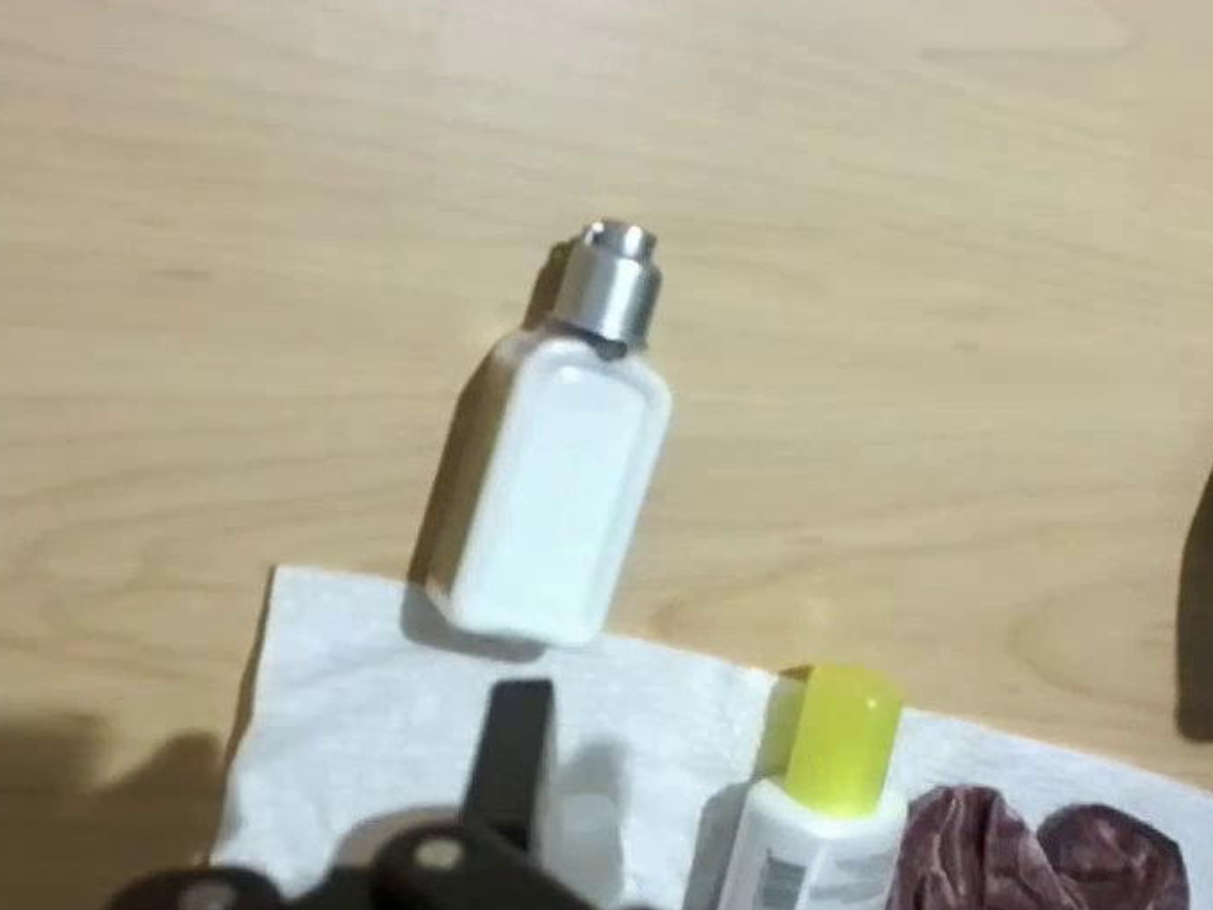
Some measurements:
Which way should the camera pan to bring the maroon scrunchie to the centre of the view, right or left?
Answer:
Right.
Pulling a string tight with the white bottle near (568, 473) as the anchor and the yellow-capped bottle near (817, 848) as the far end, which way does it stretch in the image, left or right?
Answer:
Right.
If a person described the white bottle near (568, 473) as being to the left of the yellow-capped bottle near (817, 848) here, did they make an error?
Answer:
No.
